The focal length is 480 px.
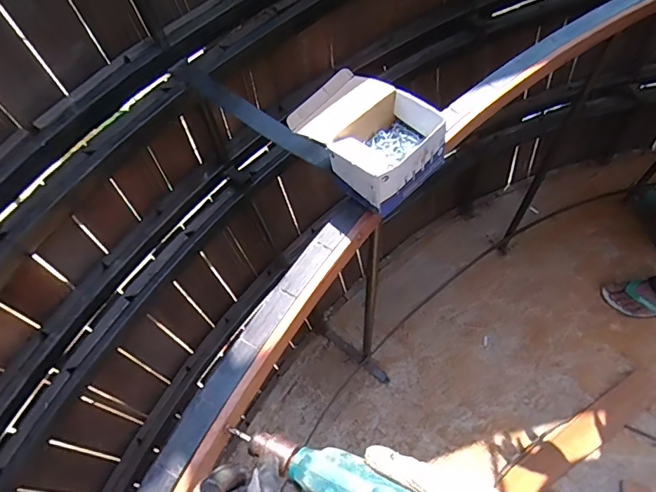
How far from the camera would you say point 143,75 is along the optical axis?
0.747 metres

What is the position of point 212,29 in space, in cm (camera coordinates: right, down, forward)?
(-19.4, -36.2, 80.1)

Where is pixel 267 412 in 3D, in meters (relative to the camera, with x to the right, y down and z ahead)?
(-0.165, 0.454, 1.301)

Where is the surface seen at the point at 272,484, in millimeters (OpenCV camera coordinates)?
(-45, 193, 386)

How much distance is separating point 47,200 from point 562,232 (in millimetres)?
1414

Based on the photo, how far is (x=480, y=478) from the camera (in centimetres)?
118.2

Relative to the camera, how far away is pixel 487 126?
135.9 centimetres

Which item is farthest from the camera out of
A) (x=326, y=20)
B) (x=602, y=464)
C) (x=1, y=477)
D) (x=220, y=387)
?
(x=602, y=464)

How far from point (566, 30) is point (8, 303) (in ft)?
3.093

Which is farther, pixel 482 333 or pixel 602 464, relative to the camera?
pixel 482 333

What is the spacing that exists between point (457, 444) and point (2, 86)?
121.3 centimetres

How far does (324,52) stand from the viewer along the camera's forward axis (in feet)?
3.386

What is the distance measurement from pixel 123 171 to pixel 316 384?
0.806 m

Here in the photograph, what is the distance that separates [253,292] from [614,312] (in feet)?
3.411

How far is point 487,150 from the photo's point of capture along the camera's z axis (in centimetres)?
145.5

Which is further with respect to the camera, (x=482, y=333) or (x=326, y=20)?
(x=482, y=333)

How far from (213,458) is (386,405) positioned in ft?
2.880

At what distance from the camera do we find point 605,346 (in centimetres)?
135.8

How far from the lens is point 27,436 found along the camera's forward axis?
0.742 m

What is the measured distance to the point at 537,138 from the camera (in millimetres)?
1564

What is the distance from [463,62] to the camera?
119.7cm

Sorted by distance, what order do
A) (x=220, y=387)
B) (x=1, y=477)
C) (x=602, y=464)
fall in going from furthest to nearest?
(x=602, y=464) → (x=1, y=477) → (x=220, y=387)

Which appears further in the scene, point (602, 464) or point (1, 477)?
point (602, 464)
